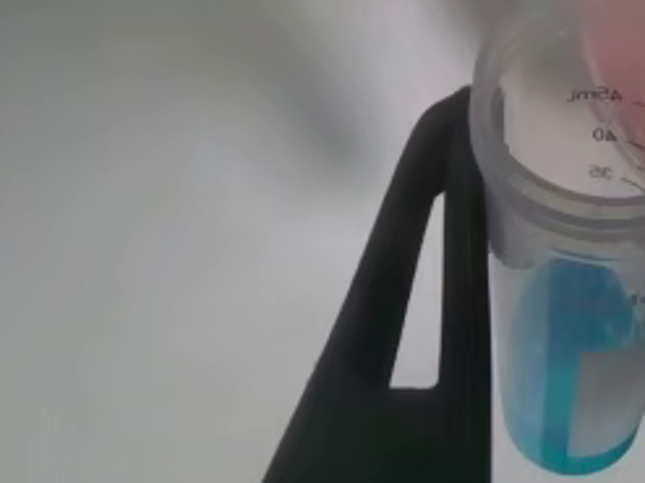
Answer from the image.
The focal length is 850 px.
The scene depth at the spot at pixel x=479, y=32 is 25.5 cm.
The scene depth at the spot at pixel x=312, y=330 is 28.0 cm.
The z-distance from the camera to the spot at pixel x=82, y=197 is 25.5 cm.
When the spot at pixel x=330, y=434 and the spot at pixel x=48, y=481 are compared by distance to the camera, the closer is the spot at pixel x=330, y=434.
The spot at pixel x=35, y=173 has a depth from the camera of 25.1 cm.
Seen from the camera, the spot at pixel x=121, y=204 lies at a depth of 25.7 cm.
